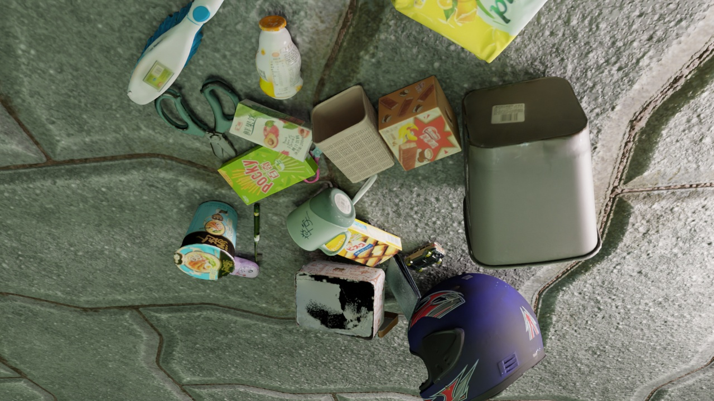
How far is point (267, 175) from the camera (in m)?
0.858
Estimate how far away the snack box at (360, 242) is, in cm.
101.4
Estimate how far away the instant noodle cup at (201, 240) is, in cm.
95.8
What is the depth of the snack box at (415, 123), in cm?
76.4
